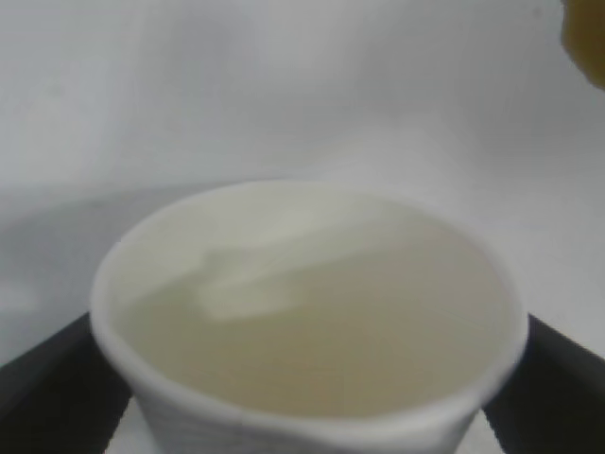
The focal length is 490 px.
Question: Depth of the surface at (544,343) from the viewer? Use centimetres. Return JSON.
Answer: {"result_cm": 9.3}

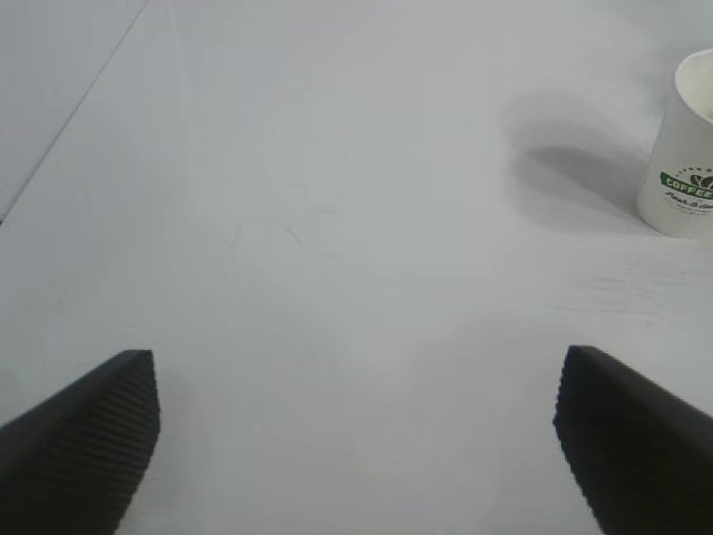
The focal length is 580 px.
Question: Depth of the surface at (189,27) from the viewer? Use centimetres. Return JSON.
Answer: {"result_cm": 61.7}

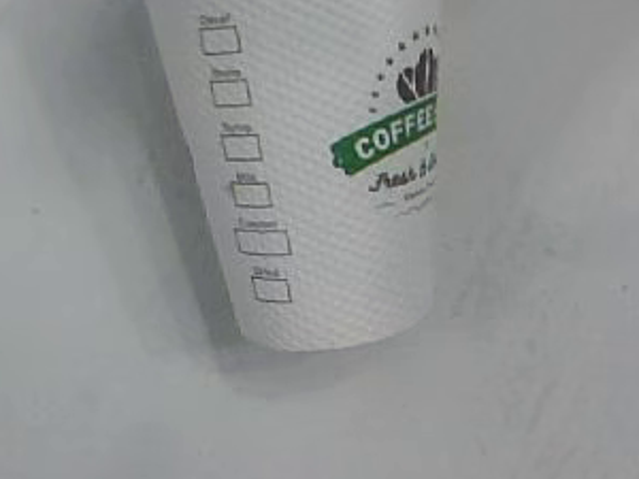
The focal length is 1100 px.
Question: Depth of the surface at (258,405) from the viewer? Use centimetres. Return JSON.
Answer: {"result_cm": 37.7}

